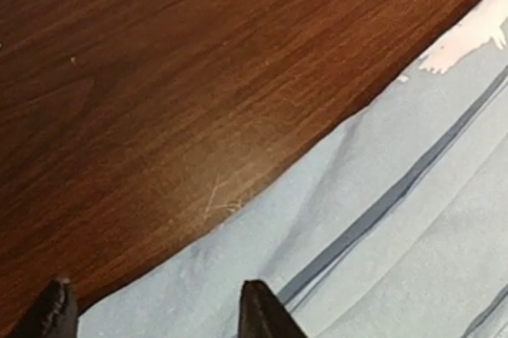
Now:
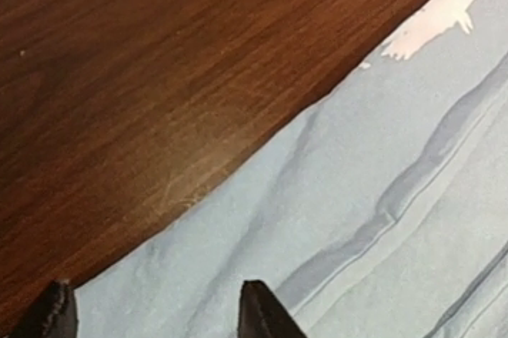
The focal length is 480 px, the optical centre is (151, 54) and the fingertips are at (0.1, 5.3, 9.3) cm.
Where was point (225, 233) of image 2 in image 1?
[266, 237]
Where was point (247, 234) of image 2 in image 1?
[287, 239]
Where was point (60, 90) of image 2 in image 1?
[110, 96]
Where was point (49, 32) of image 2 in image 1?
[99, 39]
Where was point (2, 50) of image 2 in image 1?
[53, 56]
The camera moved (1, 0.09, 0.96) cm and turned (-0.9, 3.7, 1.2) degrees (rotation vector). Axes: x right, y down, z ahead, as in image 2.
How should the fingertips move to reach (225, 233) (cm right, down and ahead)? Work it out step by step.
Same point in image 1: (266, 237)
Lens distortion: too large to triangulate
Depth by eye ≈ 23.2 cm
Right of the camera ≈ 3.8 cm
Down from the camera ≈ 9.1 cm
Offset = (right, down, depth) - fingertips = (3.8, 9.1, 23.2) - (0.1, 5.3, 9.3) = (3.7, 3.8, 13.9) cm
Would the fingertips close on that exact spot? no
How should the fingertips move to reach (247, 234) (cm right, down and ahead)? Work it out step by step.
Same point in image 1: (287, 239)
Lens distortion: too large to triangulate
Depth by eye ≈ 23.1 cm
Right of the camera ≈ 4.9 cm
Down from the camera ≈ 9.2 cm
Offset = (right, down, depth) - fingertips = (4.9, 9.2, 23.1) - (0.1, 5.3, 9.3) = (4.8, 3.9, 13.8) cm
Would the fingertips close on that exact spot? no
